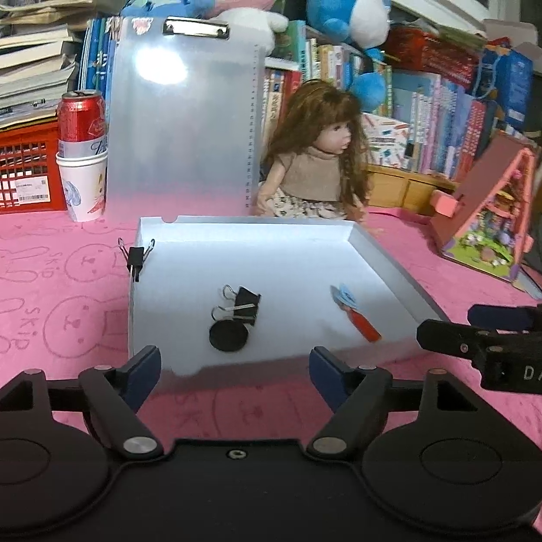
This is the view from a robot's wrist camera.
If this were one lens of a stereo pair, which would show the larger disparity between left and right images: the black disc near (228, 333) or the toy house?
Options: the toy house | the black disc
the black disc

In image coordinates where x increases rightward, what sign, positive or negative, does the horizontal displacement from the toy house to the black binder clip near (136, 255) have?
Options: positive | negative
negative

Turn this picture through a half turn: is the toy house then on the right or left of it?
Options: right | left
left

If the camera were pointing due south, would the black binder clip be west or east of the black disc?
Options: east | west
east

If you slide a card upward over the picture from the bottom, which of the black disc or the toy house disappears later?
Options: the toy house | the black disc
the toy house

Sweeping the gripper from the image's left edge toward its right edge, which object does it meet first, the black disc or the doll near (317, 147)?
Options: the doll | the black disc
the black disc

